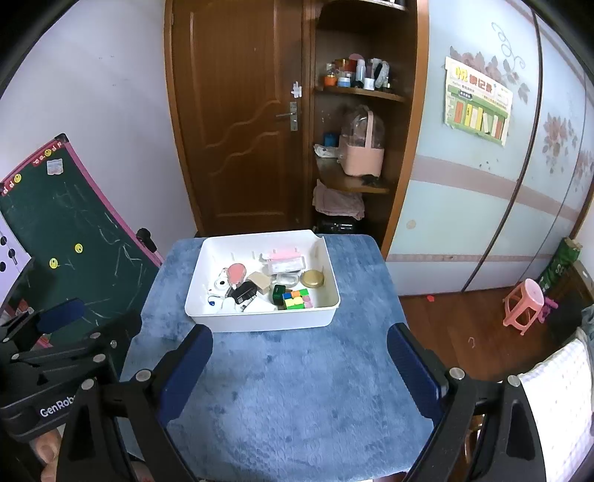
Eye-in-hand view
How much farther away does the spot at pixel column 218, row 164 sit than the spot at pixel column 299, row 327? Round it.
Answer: 89 centimeters more distance.
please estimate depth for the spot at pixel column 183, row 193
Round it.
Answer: I'd say 139 centimeters.
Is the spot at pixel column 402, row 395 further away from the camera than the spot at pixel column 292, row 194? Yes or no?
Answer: No.
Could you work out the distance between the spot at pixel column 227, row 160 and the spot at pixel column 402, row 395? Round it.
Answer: It's about 149 centimeters.
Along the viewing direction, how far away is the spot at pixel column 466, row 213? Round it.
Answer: That's 89 centimeters.
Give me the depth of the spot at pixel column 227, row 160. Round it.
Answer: Estimated at 133 centimeters.
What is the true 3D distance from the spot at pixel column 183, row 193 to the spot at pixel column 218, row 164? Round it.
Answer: Approximately 32 centimeters.
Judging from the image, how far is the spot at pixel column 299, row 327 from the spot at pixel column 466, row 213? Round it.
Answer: 99 centimeters or so.
